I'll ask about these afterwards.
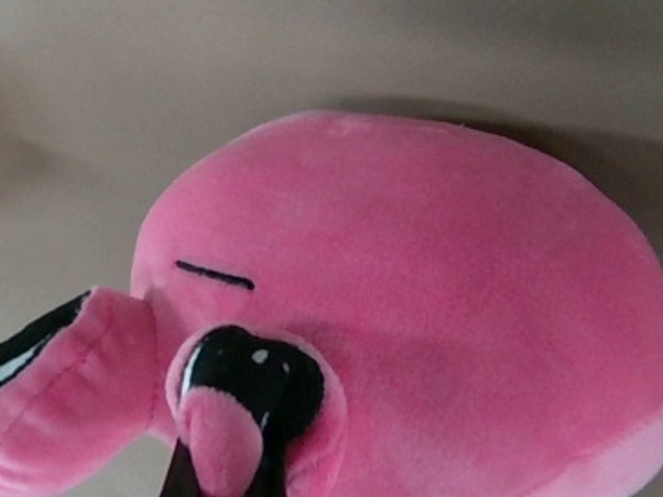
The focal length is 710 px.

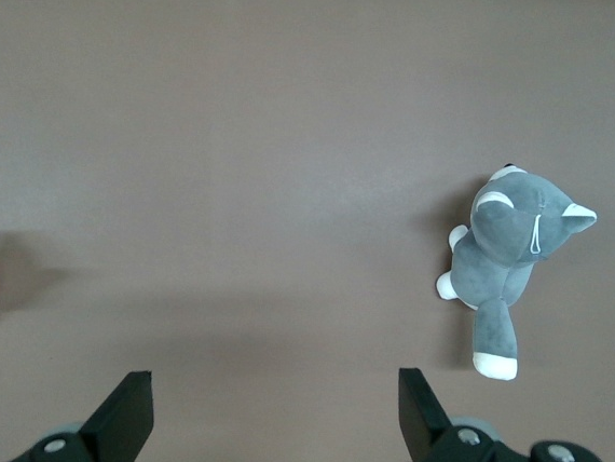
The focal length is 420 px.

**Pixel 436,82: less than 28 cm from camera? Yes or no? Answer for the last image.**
no

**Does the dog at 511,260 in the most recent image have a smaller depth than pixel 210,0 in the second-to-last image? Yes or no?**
no

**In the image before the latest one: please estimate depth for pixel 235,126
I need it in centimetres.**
34 cm

